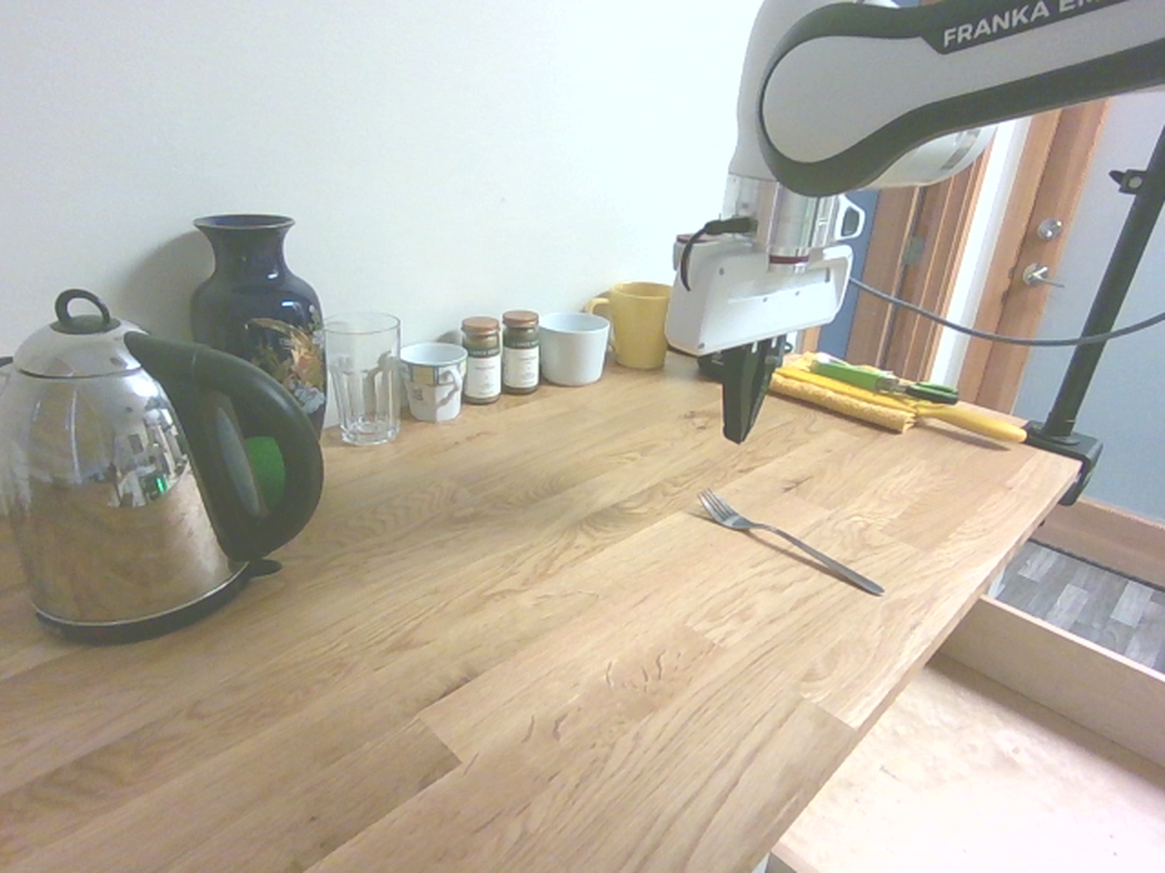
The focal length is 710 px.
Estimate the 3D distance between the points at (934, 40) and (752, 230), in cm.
19.3
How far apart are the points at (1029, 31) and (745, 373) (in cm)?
31.3
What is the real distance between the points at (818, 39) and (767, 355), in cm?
27.0
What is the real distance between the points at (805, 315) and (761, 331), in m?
0.059
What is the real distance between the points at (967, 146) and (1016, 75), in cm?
11.8
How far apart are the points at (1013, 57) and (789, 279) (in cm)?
25.3
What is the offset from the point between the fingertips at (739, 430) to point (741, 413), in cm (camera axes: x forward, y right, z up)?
-2.2, -0.3, 1.4
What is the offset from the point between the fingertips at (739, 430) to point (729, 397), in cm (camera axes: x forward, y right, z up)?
-1.7, -1.4, 2.9
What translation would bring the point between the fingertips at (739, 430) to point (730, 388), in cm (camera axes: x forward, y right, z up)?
-2.4, -1.3, 3.7
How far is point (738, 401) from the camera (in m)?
0.621
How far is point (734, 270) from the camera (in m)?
0.525
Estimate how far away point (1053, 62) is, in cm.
32.6
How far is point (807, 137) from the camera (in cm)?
39.6
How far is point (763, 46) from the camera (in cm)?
49.3
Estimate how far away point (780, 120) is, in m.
0.405
